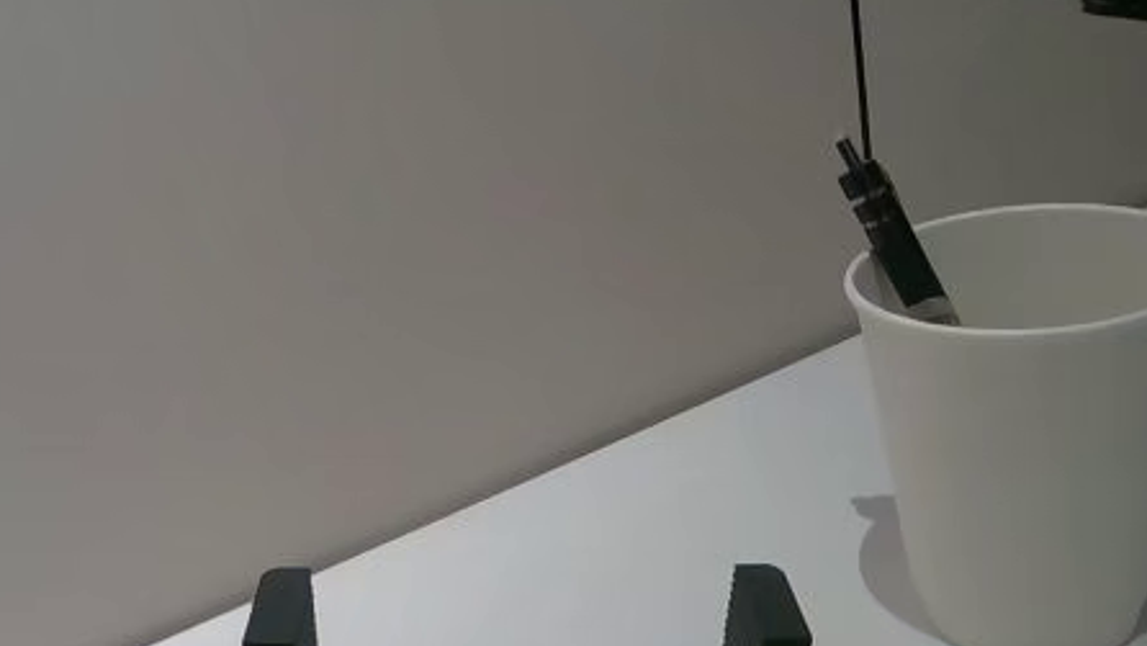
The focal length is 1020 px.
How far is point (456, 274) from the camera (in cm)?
41.2
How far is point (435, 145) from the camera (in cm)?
39.1
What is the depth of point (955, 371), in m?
0.25
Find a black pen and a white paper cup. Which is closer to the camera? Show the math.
Black pen: pixel (867, 186), depth ≈ 28.7 cm
White paper cup: pixel (1029, 418), depth ≈ 24.6 cm
Depths: 24.6 < 28.7
Closer to the camera: white paper cup
